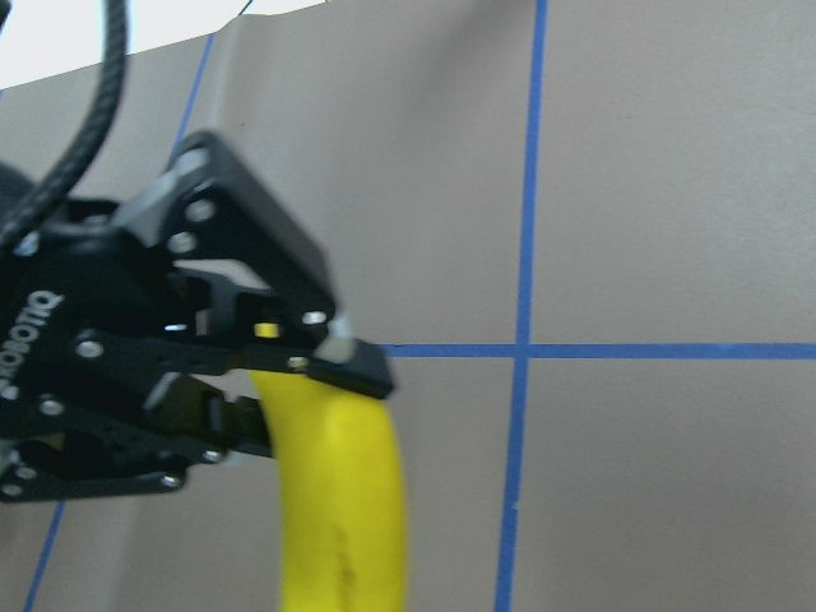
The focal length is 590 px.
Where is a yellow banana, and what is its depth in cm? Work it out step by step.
Position in the image: (333, 434)
Edge pixels: (282, 496), (402, 483)
Apparent size = √((402 − 282)² + (496 − 483)²) = 121 px
Real size ≈ 4.7 cm
Distance from the camera = focal length × real size ÷ apparent size = 590 × 4.7 ÷ 121 = 22.9 cm
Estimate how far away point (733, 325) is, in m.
0.365
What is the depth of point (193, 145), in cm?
16.8
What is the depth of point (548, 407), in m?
0.389
